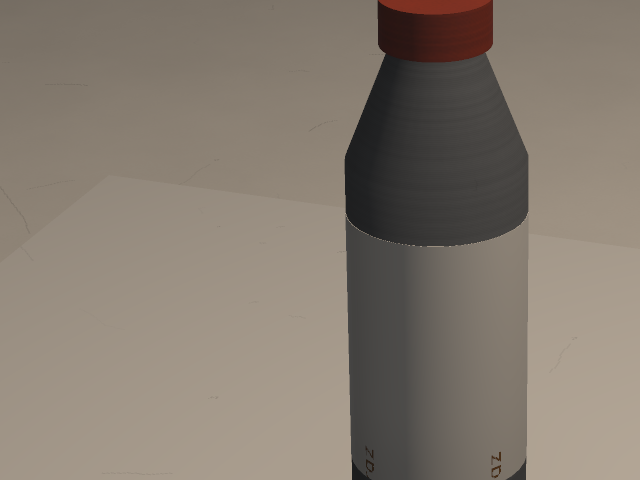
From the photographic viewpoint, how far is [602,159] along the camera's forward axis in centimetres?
94.6

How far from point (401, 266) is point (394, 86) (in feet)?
0.155

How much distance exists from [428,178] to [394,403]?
0.067 m

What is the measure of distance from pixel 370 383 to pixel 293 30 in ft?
1.402

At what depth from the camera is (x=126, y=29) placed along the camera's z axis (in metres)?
1.095

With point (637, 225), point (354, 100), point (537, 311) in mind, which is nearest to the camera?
point (537, 311)

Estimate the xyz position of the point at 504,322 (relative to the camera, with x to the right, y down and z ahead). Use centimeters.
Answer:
(4.9, 2.2, 67.2)

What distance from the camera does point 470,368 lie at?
0.671 meters

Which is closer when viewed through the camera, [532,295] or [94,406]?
[94,406]

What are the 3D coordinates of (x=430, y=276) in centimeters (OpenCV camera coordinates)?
(2.9, 1.0, 65.9)

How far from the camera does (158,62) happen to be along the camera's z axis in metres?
1.056

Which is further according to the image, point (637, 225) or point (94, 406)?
point (637, 225)

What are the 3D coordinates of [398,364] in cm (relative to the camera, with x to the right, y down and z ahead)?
(2.1, 3.3, 67.2)

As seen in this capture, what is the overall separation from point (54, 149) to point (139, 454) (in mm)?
253

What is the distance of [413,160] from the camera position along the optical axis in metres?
0.650

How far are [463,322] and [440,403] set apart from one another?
2.4 cm

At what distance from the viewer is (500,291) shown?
667 millimetres

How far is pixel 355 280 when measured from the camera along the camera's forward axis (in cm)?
67.5

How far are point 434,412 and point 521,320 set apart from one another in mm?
34

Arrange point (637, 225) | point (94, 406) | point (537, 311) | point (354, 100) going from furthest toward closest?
point (354, 100) > point (637, 225) > point (537, 311) > point (94, 406)

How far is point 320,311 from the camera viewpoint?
2.714 feet

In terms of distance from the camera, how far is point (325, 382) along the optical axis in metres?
0.781
